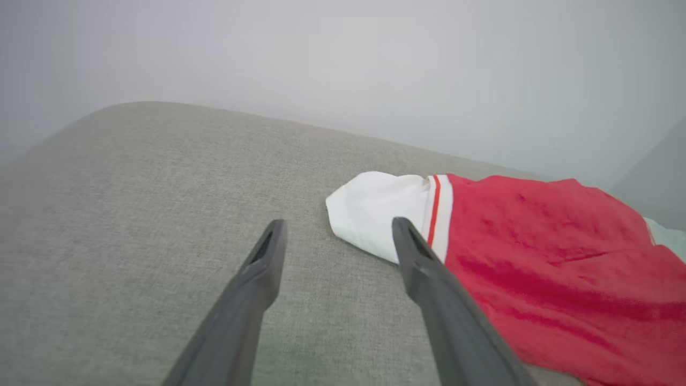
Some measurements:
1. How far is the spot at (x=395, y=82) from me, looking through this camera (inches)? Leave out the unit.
18.6
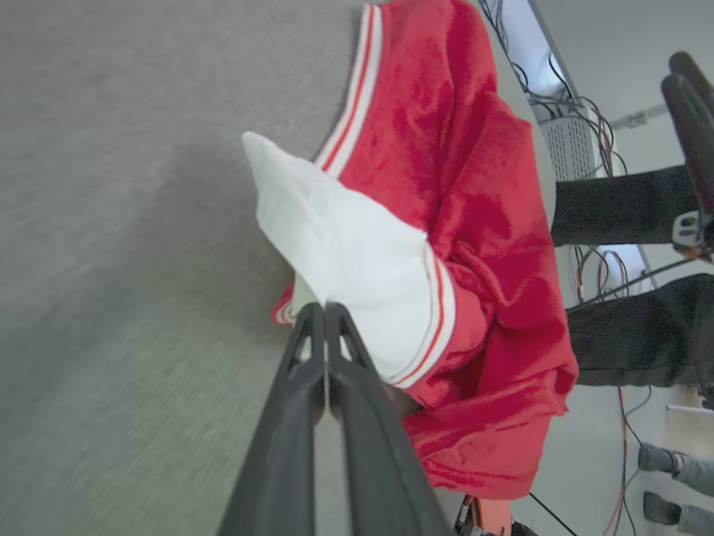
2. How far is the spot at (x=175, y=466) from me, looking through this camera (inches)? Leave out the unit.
5.1
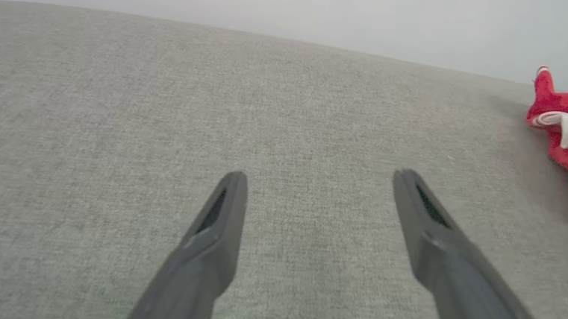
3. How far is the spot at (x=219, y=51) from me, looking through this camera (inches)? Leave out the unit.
12.3
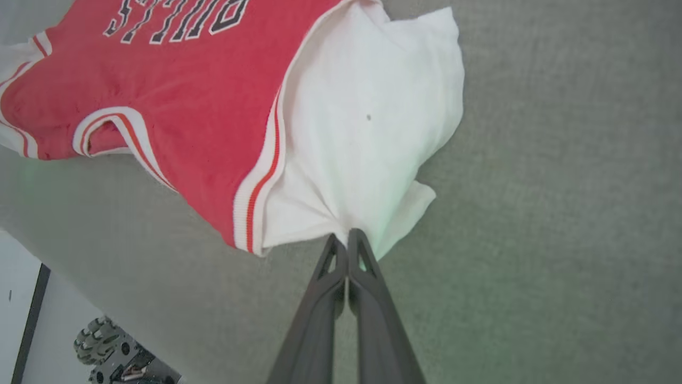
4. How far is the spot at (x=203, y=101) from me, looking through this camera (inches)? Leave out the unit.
8.0
